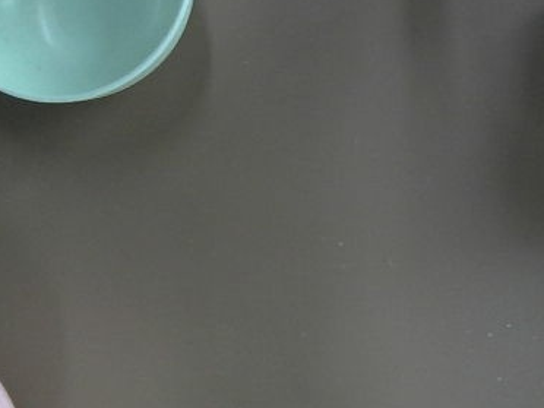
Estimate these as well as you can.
<question>I'd like the distance from the camera to the surface at (142,353). Answer in centimetres. Answer in JSON.</question>
<answer>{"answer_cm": 39.3}</answer>
<question>how far between the surface at (259,41) and the surface at (342,266)
Answer in centimetres. Answer in JSON.</question>
<answer>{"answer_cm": 13.6}</answer>
<question>how far away is the surface at (342,266) from the camera in this shot
Answer in centimetres. Answer in JSON.</question>
<answer>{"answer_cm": 37.7}</answer>
<question>How far does the camera sit from the surface at (259,41)? Answer in centimetres. Answer in JSON.</question>
<answer>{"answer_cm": 38.4}</answer>
